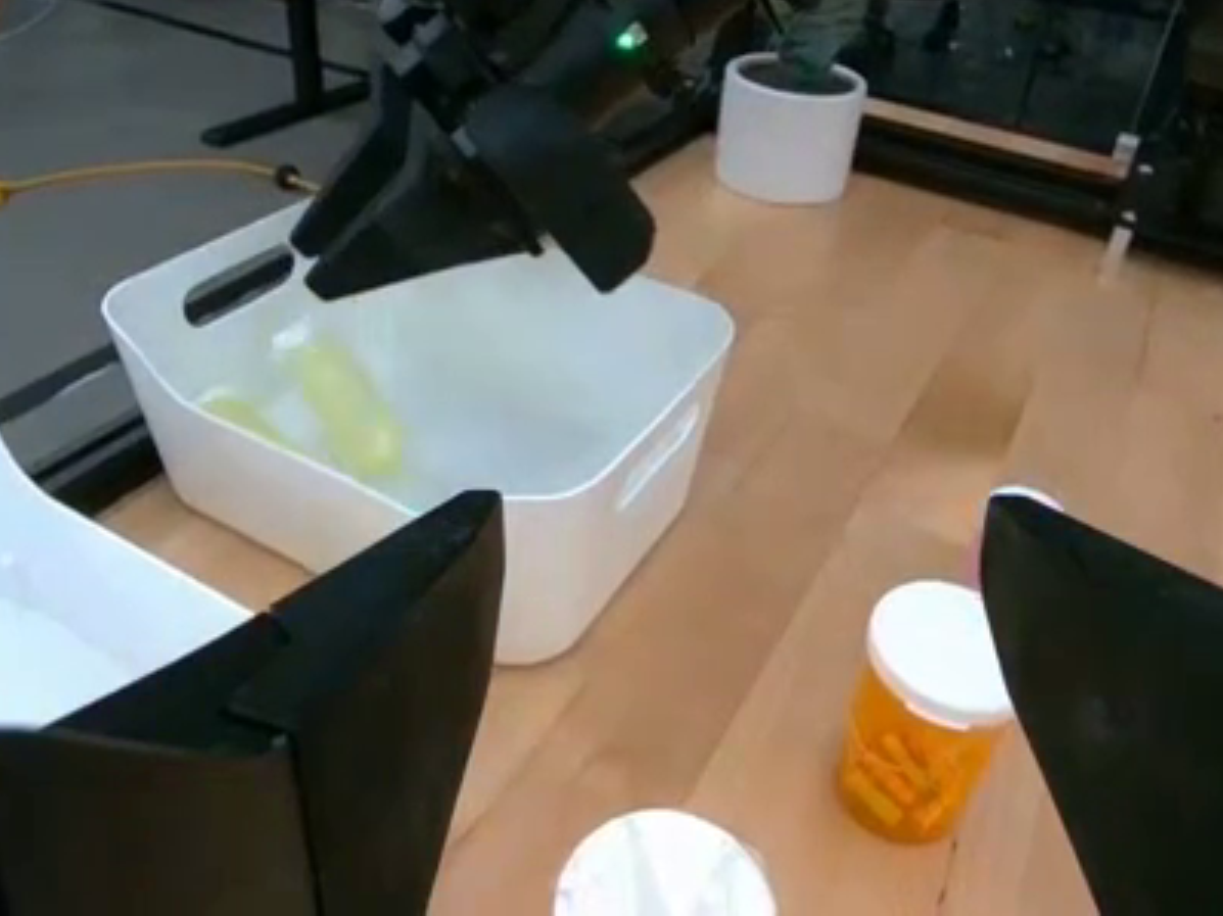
(1) Not the length, the width: how wide is the orange bottle at (930, 706) in centimetres? Round it. Leave out the unit.
Solution: 4
(2) What's the range from the camera to the yellowish bottle at (317, 359) in centimetres? Round it. Leave out the unit.
Solution: 43
(3) Figure out the length of the orange bottle at (930, 706). I need it in centimetres. Round it. Leave out the unit.
Solution: 8
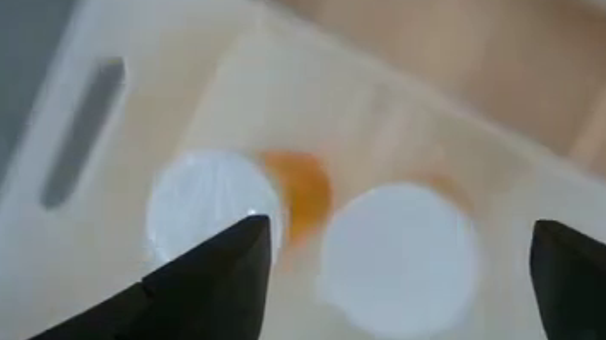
(4) Not the length, the width: how wide is the white cap at (399, 250) in centimetres? Round it. Leave out the unit.
Solution: 4
(5) What's the range from the camera to the white cap at (399, 250) in centimetres? Round it. Leave out the unit.
Solution: 13
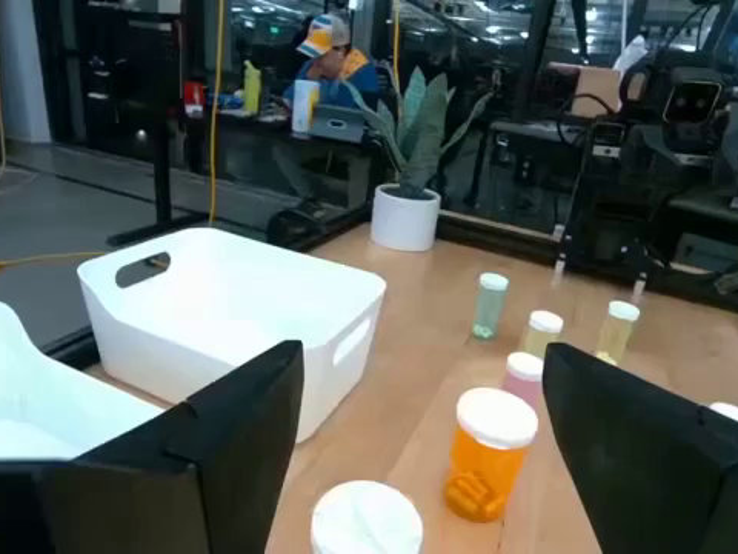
(6) What's the range from the camera to the orange bottle at (495, 416) in centimetres? Round it. Leave out the unit.
Solution: 27
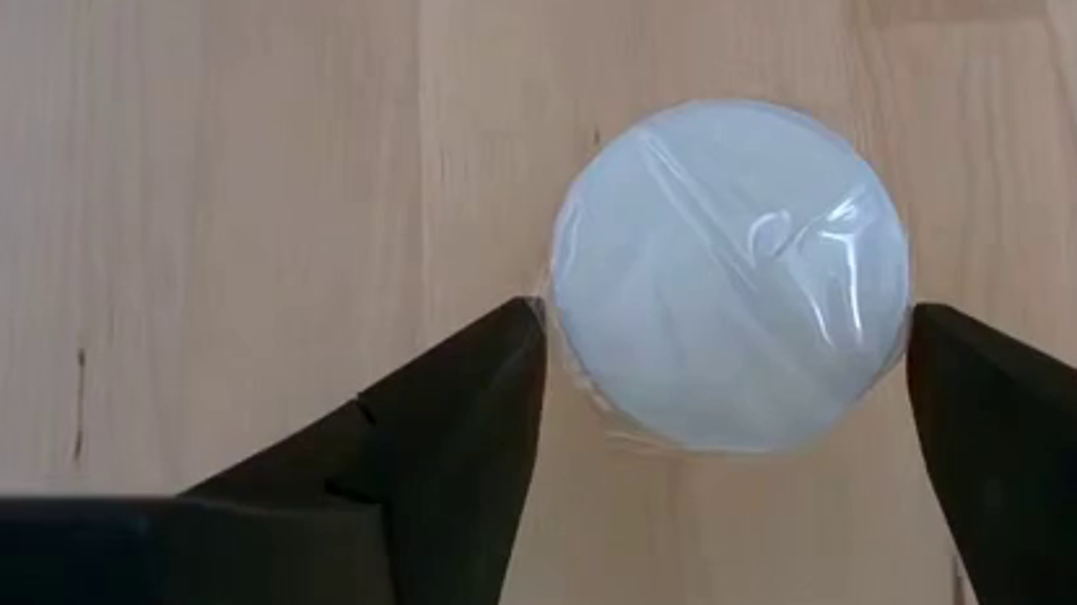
(7) What's the range from the camera to the white round cap at (730, 234) in centimetres? Round it. Leave out the unit.
Solution: 10
